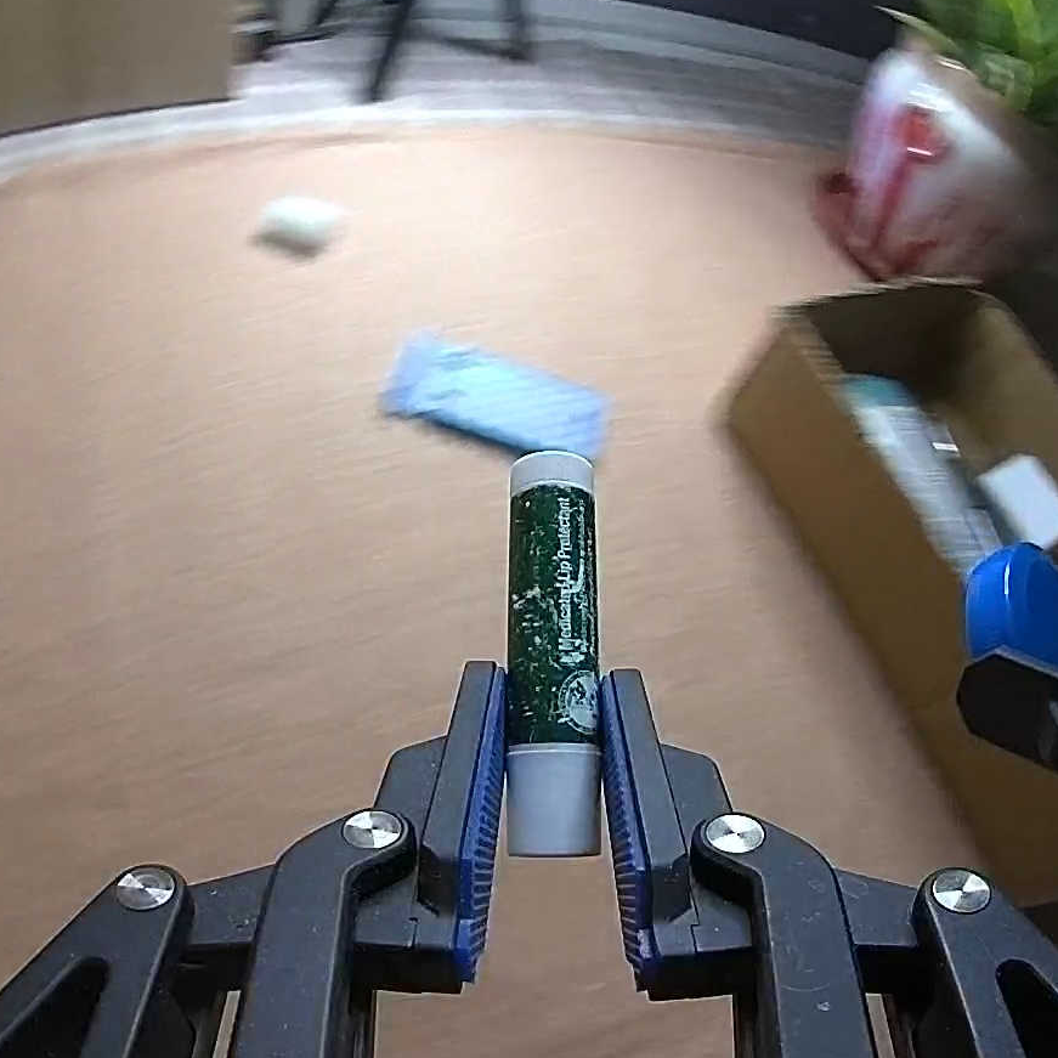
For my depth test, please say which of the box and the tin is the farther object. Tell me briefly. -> It would be the box.
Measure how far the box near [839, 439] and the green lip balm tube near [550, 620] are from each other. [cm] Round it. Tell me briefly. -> Just about 17 centimetres.
